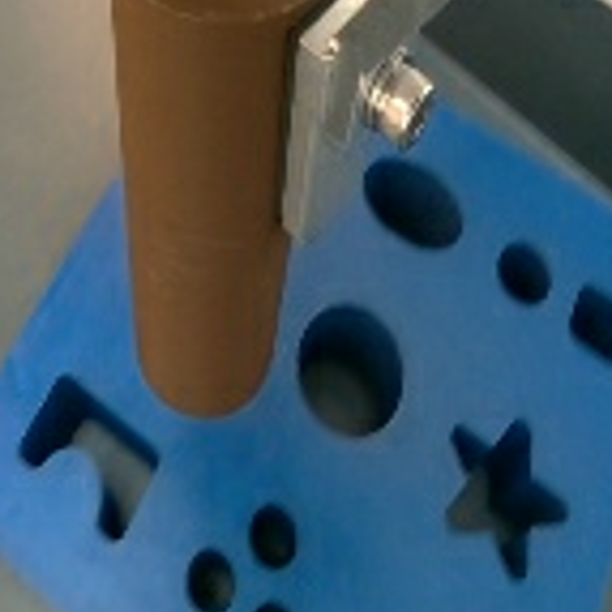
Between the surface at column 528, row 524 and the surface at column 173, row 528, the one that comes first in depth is the surface at column 173, row 528.
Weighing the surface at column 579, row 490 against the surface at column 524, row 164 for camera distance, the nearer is the surface at column 579, row 490.
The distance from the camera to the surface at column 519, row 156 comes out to 31.8 centimetres.
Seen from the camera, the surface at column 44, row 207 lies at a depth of 34.2 centimetres.
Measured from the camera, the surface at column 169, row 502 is 25.5 centimetres away.
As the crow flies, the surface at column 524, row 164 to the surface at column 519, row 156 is 0.4 centimetres.
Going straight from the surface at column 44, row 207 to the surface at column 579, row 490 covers 26.8 centimetres.
